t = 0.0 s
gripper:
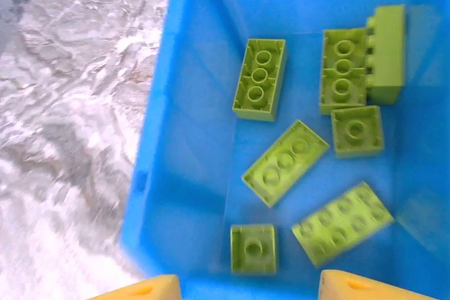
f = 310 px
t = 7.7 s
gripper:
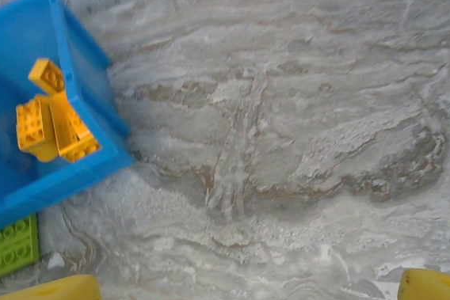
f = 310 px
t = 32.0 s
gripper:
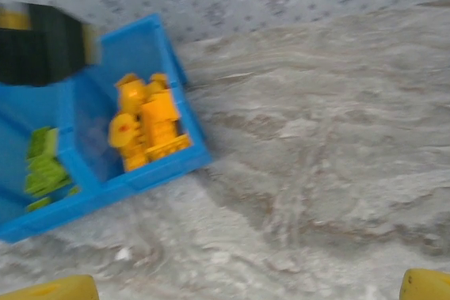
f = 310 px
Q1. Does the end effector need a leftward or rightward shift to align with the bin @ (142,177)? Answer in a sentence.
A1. To reach the bin @ (142,177), the hand has to go left.

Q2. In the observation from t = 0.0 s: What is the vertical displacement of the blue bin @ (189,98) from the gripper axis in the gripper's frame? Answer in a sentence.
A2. The end-effector-frame vertical offset from the gripper line to the blue bin @ (189,98) comes out to 3.1 centimeters up.

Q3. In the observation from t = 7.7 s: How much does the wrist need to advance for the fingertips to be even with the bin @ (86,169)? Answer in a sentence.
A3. The gripper's remaining advance to be level with the bin @ (86,169) is 23.3 centimeters.

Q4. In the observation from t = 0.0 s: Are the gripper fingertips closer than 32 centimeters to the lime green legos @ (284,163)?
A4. Yes.

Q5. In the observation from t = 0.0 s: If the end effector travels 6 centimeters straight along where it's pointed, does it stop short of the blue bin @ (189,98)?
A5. Yes.

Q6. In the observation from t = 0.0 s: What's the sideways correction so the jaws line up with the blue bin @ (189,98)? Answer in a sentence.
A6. The lateral shift required before the jaws line up with the blue bin @ (189,98) is 3.5 centimeters to the left.

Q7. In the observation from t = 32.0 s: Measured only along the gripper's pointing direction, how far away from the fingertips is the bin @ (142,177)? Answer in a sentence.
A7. Looking down the gripper's axis, the fingertips are behind the bin @ (142,177) by 28.1 centimeters.

